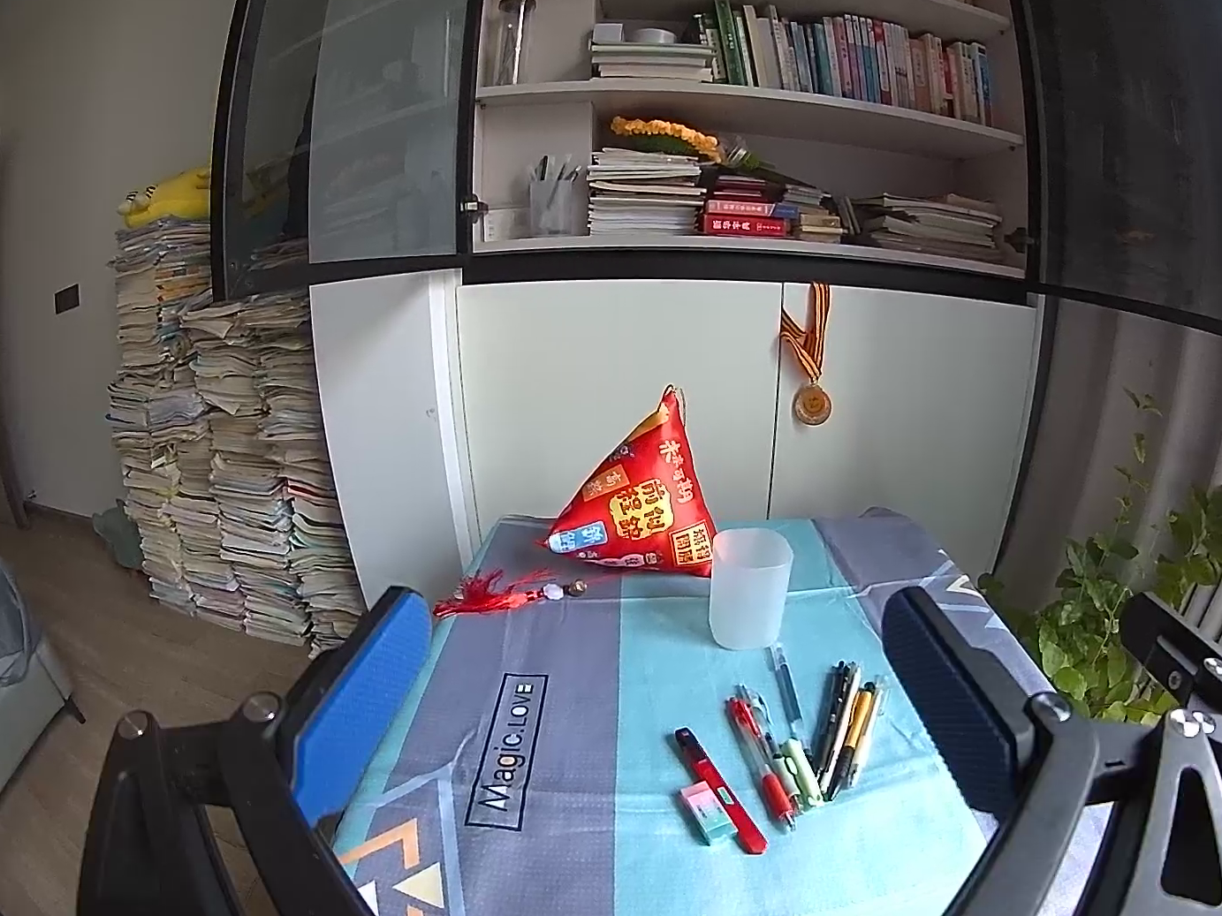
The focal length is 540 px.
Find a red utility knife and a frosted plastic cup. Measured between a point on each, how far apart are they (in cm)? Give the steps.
Red utility knife: at (697, 758), depth ≈ 34.1 cm
Frosted plastic cup: at (751, 583), depth ≈ 44.3 cm
Offset across the image ≈ 11.9 cm
Depth offset = 44.3 - 34.1 = 10.2 cm
Straight-line distance = √(offset across the image² + depth offset²) = √(11.9² + 10.2²) = 15.7 cm
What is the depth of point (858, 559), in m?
0.610
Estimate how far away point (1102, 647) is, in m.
0.521
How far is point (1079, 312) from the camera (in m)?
0.792
